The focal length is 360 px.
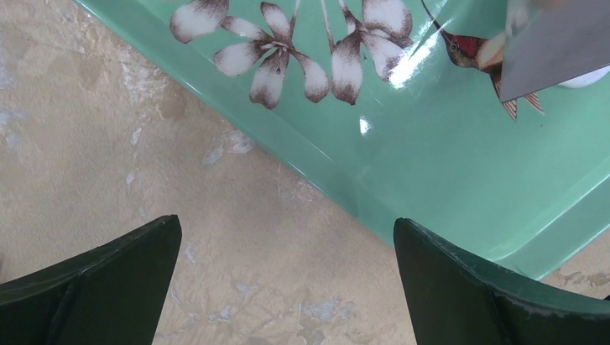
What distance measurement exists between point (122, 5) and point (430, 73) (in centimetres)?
13.5

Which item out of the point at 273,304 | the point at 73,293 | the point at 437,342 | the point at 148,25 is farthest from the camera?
the point at 273,304

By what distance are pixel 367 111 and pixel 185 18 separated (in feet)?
0.292

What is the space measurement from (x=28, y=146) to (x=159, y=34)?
0.083 metres

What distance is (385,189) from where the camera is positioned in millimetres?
190

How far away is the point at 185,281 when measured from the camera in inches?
8.08

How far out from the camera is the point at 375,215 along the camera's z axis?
0.196m

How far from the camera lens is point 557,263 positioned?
21.5cm

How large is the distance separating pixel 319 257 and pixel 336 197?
40 millimetres

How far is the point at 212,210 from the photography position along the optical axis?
18.8 centimetres

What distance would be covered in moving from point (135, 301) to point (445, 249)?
0.094 meters

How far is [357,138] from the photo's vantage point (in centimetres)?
17.6

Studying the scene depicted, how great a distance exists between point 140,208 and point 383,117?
0.426ft

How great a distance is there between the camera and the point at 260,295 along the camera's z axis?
0.215 metres

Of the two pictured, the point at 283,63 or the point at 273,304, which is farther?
the point at 273,304

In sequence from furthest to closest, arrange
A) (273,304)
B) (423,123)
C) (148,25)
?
(273,304), (423,123), (148,25)

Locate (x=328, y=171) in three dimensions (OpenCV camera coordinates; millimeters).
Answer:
(12, 0, 182)

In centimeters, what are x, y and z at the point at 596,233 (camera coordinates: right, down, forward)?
(17.5, 3.7, 21.4)

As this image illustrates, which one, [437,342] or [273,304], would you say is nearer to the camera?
[437,342]

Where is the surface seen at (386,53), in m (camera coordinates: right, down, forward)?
(0.036, -0.053, 0.160)

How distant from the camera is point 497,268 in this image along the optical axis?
0.092 metres

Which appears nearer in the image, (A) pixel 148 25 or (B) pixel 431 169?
(A) pixel 148 25

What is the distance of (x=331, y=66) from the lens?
0.161 m
